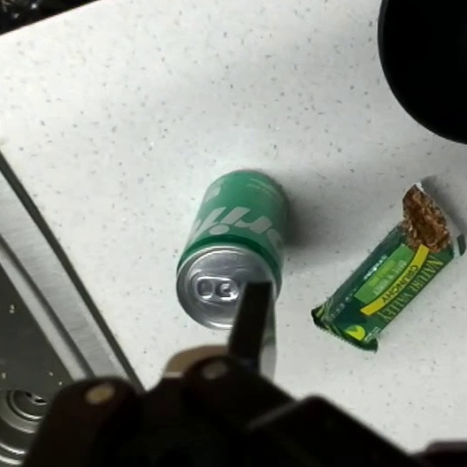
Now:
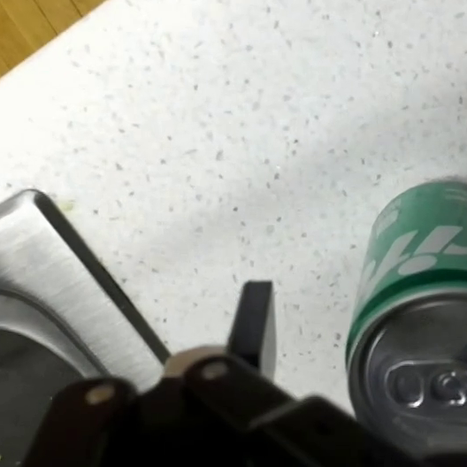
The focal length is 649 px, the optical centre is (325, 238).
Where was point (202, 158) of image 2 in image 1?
[102, 129]
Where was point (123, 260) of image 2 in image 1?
[36, 182]
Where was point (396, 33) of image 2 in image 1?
[236, 80]
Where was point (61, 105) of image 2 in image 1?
[6, 76]
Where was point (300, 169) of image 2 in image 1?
[165, 147]
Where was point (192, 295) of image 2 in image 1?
[81, 212]
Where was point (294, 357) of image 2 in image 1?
[146, 260]
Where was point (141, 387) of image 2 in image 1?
[35, 266]
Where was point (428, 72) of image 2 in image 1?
[252, 107]
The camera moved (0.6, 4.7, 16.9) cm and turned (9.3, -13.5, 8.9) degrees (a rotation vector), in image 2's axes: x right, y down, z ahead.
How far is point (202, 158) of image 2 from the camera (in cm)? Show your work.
In image 1: (102, 129)
Lens distortion: small
With the camera's turn undone = (102, 129) rotated by (-9.3, 13.5, -8.9) degrees = (259, 260)
Disparity in y = 260 − 158 = 102 px
Pixels from centre = 260 − 238 = 22 px
Depth = (focal length × move down − pixels from centre × move ahead) ÷ disparity = (649 × 4.7 − 22 × 16.9) ÷ 102 = (3050.3 − 371.8) ÷ 102 = 2678.5 ÷ 102 = 26.3 cm
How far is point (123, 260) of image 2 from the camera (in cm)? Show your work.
In image 1: (36, 182)
Lens distortion: small
With the camera's turn undone = (36, 182) rotated by (-9.3, 13.5, -8.9) degrees = (207, 319)
Disparity in x = 207 − 123 = 84 px
Pixels from centre = 207 − 325 = -118 px
Depth = (focal length × move right − pixels from centre × move ahead) ÷ disparity = (649 × 0.6 − (-118) × 16.9) ÷ 84 = (389.4 − (-1994.2)) ÷ 84 = 2383.6 ÷ 84 = 28.4 cm
